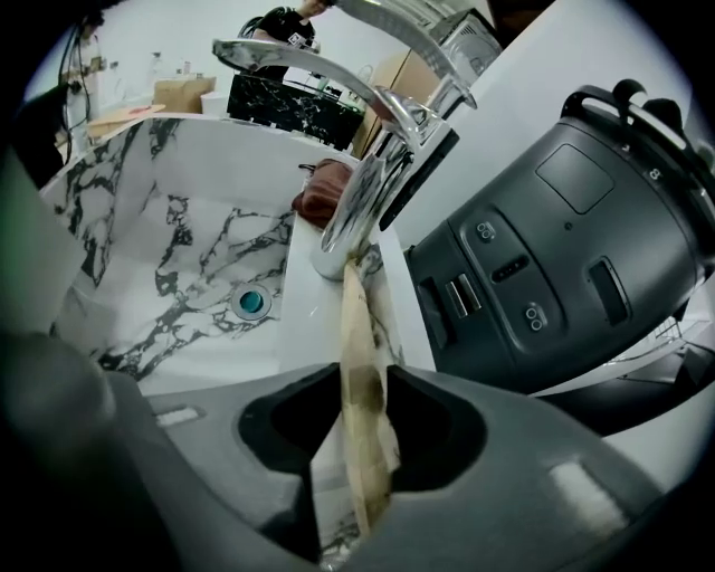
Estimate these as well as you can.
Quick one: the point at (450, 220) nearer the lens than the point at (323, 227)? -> no
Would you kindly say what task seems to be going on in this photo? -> A gripper seems to be holding a thin, tan item at a sink, possibly to wipe or clean it.
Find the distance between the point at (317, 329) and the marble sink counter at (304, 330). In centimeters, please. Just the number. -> 1.2
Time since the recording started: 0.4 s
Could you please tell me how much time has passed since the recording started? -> 0.4 seconds have passed since the recording started.
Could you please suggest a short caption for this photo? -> Gripper at a marble-patterned sink
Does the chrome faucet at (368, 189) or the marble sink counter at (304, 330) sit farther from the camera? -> marble sink counter
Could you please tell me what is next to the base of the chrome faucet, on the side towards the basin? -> A crumpled brown cloth
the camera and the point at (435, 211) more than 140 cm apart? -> no
